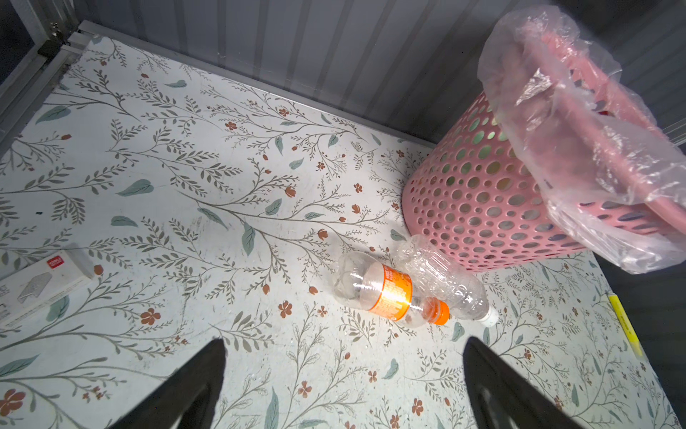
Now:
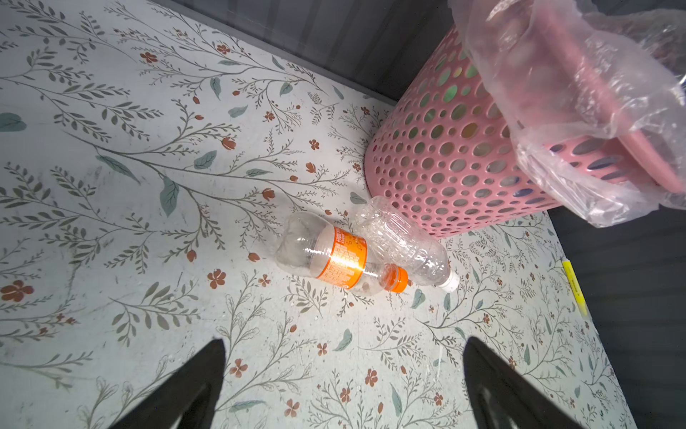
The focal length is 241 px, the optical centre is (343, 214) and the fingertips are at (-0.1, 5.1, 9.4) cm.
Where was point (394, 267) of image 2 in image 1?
[436, 301]
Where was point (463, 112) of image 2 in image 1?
[498, 168]
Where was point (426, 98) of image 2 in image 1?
[461, 153]
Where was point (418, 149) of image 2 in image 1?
[455, 195]
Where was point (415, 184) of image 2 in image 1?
[453, 225]
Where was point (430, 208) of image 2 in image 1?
[468, 246]
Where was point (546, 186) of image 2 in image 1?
[577, 237]
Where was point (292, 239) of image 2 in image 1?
[348, 276]
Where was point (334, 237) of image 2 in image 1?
[383, 274]
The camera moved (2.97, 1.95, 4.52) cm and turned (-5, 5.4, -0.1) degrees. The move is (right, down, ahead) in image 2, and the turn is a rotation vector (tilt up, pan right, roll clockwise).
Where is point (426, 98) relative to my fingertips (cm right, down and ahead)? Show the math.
Same point in image 1: (461, 153)
Lens distortion: small, but non-square pixels can throw off triangulation
Estimated depth ≈ 26.1 cm
Right of the camera ≈ 9.0 cm
Down from the camera ≈ -11.7 cm
Offset = (right, down, depth) - fingertips = (9.0, -11.7, 26.1) - (-0.1, 5.1, 9.4) = (9.1, -16.8, 16.7) cm
Between the fingers? no
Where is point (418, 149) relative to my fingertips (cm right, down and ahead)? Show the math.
Same point in image 1: (455, 195)
Lens distortion: small, but non-square pixels can throw off triangulation
Estimated depth ≈ 27.4 cm
Right of the camera ≈ 8.5 cm
Down from the camera ≈ -6.9 cm
Offset = (right, down, depth) - fingertips = (8.5, -6.9, 27.4) - (-0.1, 5.1, 9.4) = (8.6, -12.0, 18.0) cm
Between the fingers? no
